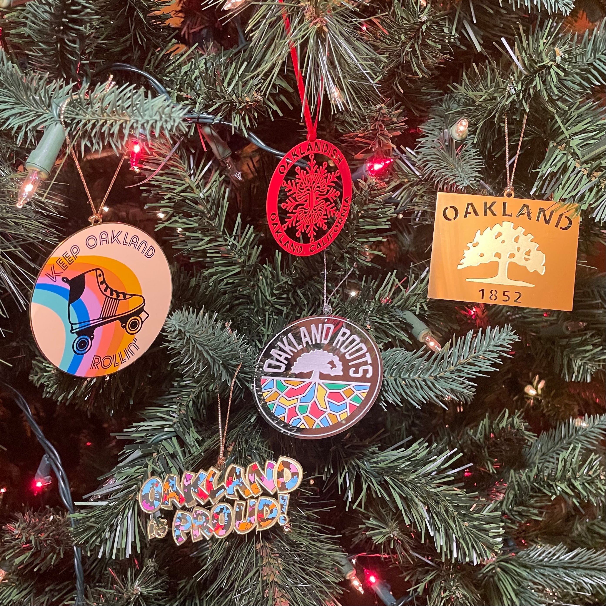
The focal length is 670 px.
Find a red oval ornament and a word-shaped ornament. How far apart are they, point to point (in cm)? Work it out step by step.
Red oval ornament: at (309, 198), depth ≈ 35.8 cm
Word-shaped ornament: at (219, 496), depth ≈ 33.9 cm
Gap across the image ≈ 16.0 cm
Depth gap = 35.8 - 33.9 = 1.9 cm
Straight-line distance = √(gap across the image² + depth gap²) = √(16.0² + 1.9²) = 16.1 cm
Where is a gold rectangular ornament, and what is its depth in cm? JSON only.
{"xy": [504, 251], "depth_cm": 36.3}
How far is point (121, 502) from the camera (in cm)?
33.7
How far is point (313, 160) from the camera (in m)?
0.356
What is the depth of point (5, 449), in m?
0.378
